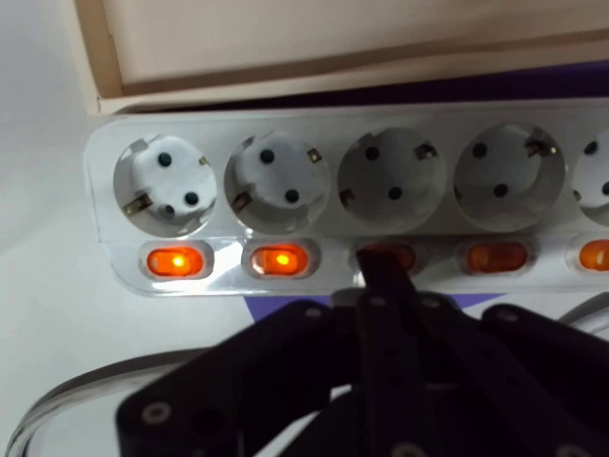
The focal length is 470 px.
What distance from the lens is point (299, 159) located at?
7.29 inches

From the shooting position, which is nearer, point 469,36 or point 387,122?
point 387,122

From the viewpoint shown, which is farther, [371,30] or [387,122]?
[371,30]

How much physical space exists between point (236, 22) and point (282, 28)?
19 millimetres

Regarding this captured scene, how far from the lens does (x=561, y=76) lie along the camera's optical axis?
0.186 m

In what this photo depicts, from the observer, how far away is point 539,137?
0.567 ft

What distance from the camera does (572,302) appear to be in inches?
8.99

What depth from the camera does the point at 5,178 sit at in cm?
21.4

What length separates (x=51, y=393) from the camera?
244mm

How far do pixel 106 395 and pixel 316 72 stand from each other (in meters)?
0.187

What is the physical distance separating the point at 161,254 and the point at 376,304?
0.312 ft

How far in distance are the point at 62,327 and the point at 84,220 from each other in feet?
0.195

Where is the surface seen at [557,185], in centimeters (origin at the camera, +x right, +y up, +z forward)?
(9.3, 1.6, 17.3)

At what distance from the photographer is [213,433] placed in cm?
8.7

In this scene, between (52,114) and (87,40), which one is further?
(52,114)

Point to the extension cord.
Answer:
[330, 231]

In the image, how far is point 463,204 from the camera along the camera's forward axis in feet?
0.596

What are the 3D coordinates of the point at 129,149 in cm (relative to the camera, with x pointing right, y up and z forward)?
(-6.5, 2.9, 17.2)
